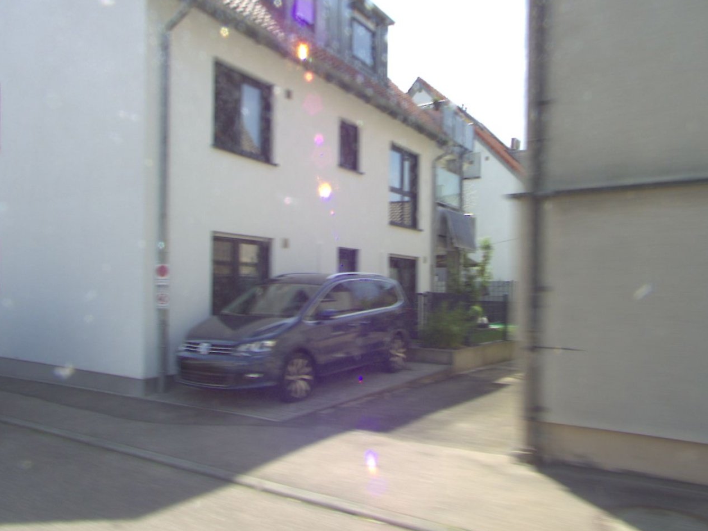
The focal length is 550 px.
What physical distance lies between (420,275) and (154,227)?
890 cm

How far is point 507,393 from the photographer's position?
29.4 ft

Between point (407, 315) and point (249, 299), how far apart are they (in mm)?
3113

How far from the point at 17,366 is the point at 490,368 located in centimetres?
940

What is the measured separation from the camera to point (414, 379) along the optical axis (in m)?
9.32

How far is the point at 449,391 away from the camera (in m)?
8.90

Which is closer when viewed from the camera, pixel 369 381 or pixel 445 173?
pixel 369 381

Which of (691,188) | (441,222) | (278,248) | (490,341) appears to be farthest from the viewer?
(441,222)

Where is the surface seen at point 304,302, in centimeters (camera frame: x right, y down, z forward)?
(-83, 60, 941)

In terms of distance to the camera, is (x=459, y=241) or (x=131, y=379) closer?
(x=131, y=379)

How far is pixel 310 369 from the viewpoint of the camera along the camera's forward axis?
7.49m

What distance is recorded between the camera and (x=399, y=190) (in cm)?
1477

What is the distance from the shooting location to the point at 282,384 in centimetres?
703

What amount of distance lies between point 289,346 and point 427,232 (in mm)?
9428

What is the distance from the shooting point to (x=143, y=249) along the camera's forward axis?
7.92 meters

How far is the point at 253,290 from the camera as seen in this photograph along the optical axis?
8876mm

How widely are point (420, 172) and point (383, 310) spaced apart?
281 inches

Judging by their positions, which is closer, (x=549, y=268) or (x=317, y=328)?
(x=549, y=268)

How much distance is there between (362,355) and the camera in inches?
338

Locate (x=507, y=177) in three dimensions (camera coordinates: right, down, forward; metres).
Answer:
(7.17, -3.92, 26.06)

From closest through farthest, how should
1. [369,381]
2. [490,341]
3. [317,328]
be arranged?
[317,328], [369,381], [490,341]

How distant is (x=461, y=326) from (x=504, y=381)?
1532 mm

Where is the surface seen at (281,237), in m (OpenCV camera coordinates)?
(-1.36, -0.51, 10.42)
